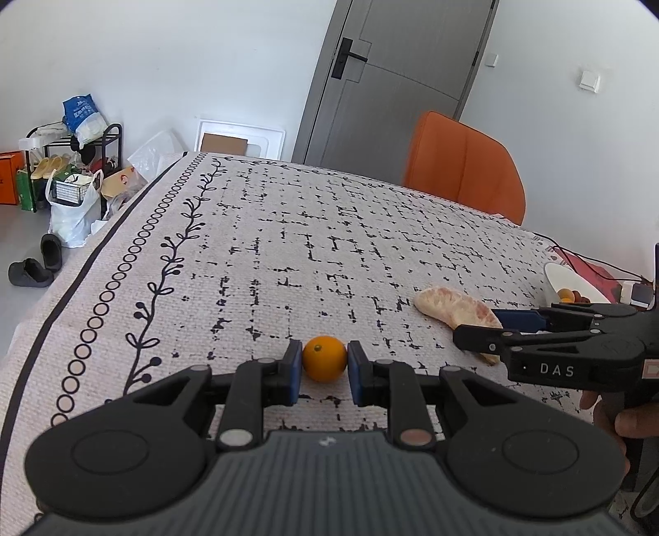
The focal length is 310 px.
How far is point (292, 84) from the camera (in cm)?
135.1
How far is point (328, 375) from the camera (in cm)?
14.6
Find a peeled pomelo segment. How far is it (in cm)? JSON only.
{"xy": [449, 306], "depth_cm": 22.8}
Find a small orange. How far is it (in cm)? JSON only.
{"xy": [323, 354], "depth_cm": 14.5}
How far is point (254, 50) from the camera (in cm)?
119.8
